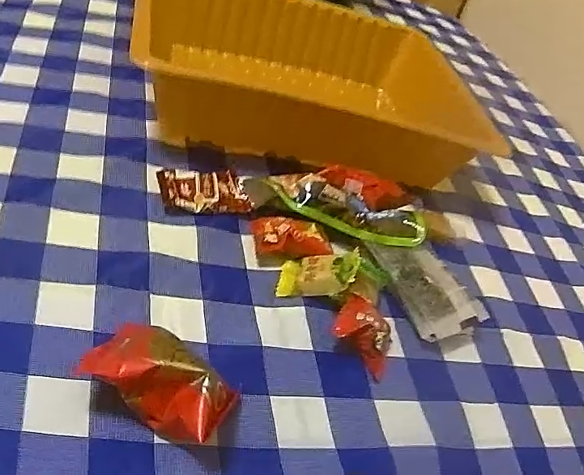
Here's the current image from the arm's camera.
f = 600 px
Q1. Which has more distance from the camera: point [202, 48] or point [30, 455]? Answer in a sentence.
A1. In terms of distance to the camera, between point [30, 455] and point [202, 48] the larger belongs to point [202, 48].

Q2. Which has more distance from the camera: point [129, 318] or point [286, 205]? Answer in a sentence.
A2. In terms of distance to the camera, between point [286, 205] and point [129, 318] the larger belongs to point [286, 205].

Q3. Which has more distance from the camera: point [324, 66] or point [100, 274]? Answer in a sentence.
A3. In terms of distance to the camera, between point [100, 274] and point [324, 66] the larger belongs to point [324, 66].

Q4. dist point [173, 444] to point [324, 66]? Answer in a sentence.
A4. The distance of point [173, 444] from point [324, 66] is about 41.2 centimeters.

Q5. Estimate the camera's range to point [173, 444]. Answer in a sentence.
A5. The camera is separated from point [173, 444] by 23.3 centimeters.

